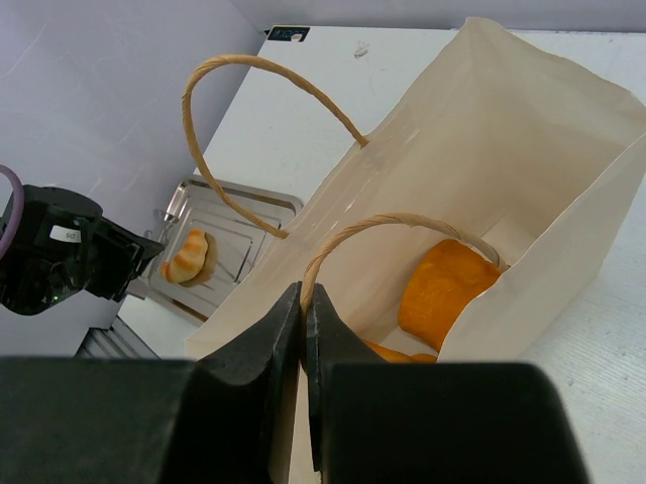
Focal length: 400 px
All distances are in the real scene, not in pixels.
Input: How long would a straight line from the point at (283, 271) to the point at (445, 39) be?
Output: 21.3 in
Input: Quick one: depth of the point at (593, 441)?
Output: 14.9 in, roughly.
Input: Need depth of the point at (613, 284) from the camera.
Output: About 16.1 in.
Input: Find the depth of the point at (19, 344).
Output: It's roughly 28.8 in from the lens.
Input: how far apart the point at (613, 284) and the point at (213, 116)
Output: Around 31.0 in, point to point.
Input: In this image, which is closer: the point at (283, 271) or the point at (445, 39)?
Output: The point at (283, 271) is the nearer one.
